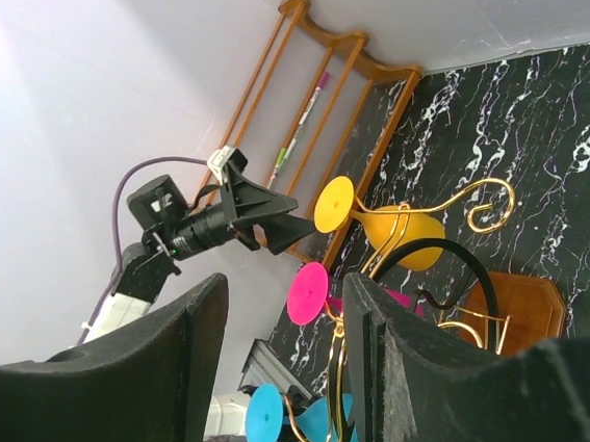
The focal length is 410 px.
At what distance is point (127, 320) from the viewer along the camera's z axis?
55.9 cm

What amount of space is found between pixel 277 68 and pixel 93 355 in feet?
3.053

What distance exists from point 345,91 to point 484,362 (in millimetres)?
995

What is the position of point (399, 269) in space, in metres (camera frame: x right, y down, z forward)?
(0.190, 0.090, 0.740)

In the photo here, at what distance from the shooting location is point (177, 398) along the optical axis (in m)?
0.092

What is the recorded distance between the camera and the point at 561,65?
0.611 m

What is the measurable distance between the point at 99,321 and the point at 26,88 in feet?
1.564

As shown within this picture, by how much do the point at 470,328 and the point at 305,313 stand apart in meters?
0.231

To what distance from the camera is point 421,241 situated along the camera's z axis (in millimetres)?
429

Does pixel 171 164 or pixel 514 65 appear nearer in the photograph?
pixel 514 65

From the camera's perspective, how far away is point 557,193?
54.8cm

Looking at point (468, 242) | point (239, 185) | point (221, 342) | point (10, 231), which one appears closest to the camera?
point (221, 342)

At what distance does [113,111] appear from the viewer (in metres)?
0.819

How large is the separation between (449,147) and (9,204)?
0.820 meters

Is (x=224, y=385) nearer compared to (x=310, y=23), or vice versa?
(x=310, y=23)

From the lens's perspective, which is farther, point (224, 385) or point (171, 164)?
point (224, 385)

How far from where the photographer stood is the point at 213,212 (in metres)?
0.567

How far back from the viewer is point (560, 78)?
1.984 ft

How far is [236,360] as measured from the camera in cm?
104.2

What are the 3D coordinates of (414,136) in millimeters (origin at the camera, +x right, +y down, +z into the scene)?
(244, -171, 832)

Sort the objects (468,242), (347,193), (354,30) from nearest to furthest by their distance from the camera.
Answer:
(347,193)
(468,242)
(354,30)

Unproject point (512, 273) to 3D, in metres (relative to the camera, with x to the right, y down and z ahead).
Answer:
(0.306, 0.073, 0.561)

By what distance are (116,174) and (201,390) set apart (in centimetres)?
81.5
